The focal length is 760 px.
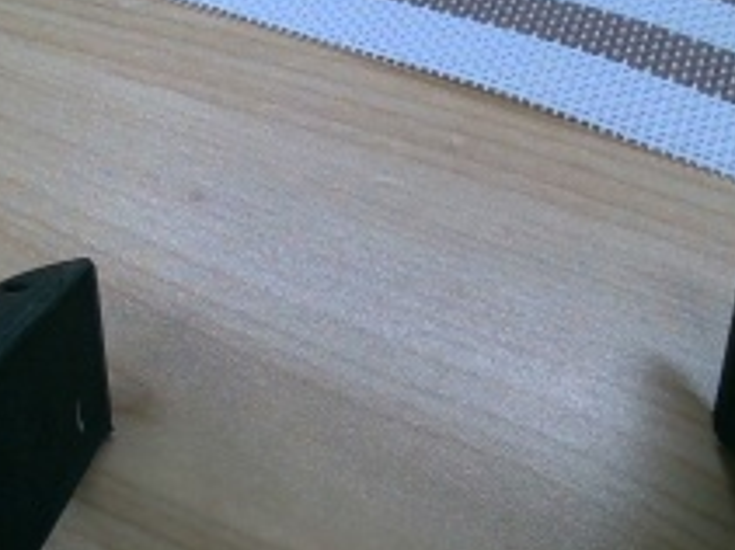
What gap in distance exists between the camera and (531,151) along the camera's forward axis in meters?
0.123

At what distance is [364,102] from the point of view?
0.415ft

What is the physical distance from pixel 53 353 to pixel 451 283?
5.8cm

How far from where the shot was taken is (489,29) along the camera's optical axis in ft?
0.440

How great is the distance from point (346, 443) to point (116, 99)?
70 millimetres

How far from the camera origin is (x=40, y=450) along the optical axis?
0.071m

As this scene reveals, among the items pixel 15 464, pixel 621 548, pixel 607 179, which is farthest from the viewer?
pixel 607 179

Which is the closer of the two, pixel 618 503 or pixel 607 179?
pixel 618 503

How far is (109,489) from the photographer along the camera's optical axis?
0.097m

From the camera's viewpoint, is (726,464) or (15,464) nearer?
(15,464)

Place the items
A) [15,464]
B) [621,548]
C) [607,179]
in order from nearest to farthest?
[15,464], [621,548], [607,179]

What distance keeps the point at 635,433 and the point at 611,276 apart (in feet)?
0.077

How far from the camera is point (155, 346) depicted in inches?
4.18

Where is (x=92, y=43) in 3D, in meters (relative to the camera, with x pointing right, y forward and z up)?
(-0.049, 0.131, 0.041)

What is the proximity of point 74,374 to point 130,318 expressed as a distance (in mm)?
30

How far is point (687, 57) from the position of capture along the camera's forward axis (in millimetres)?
132

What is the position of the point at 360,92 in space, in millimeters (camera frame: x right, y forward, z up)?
(-1, 127, 31)

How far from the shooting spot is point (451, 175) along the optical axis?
4.73 inches

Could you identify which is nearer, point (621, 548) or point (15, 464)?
point (15, 464)

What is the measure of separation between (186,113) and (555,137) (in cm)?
6.1

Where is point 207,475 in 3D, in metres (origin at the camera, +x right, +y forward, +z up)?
(-0.021, 0.099, -0.026)

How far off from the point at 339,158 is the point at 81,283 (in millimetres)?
53

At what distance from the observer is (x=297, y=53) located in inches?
5.16
